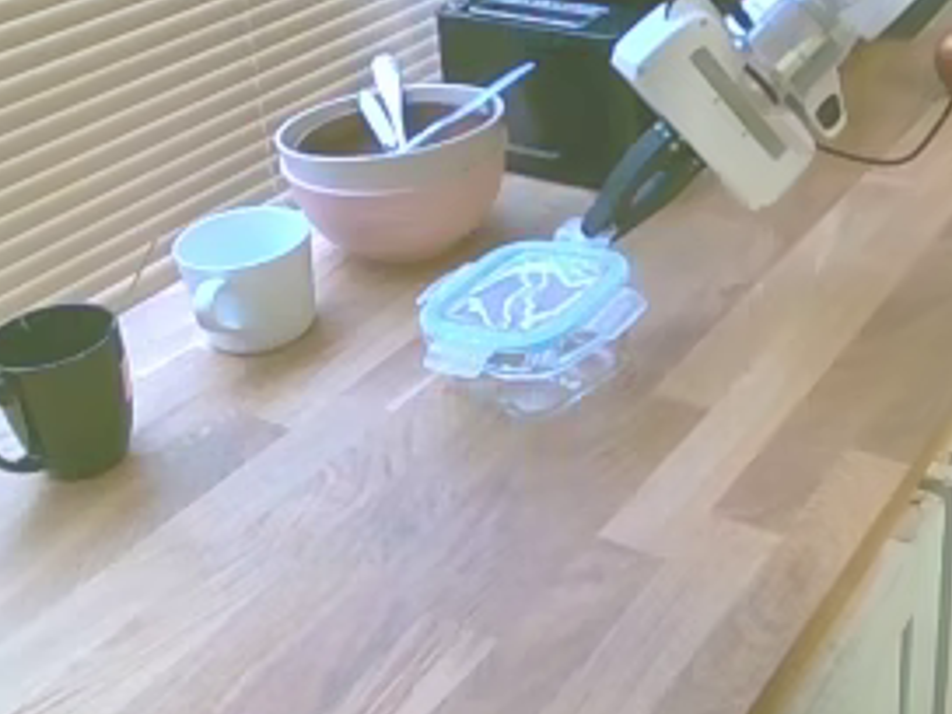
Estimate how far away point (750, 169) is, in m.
1.052
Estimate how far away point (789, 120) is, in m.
1.034
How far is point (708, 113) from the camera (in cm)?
100.3
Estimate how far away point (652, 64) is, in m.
0.955
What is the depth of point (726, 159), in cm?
103.3
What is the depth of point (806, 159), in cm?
106.8
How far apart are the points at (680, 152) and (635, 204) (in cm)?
5.1
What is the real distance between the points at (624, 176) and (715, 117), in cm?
8.0
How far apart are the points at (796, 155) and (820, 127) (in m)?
0.032
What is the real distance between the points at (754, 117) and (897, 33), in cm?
14.9
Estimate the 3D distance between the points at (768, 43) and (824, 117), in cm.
9.1
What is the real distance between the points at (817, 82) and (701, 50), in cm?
9.6
